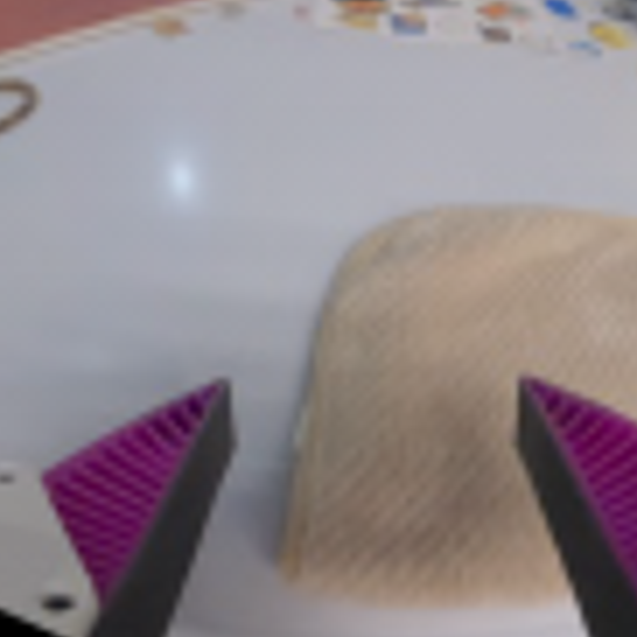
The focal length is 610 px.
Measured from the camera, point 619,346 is 275 millimeters away.
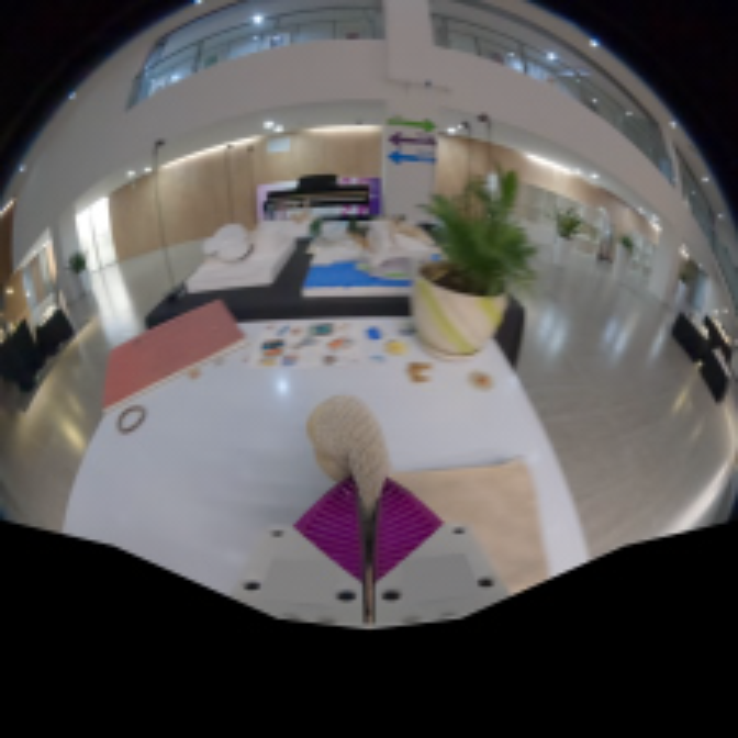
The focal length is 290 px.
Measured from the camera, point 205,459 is 351 millimeters away.
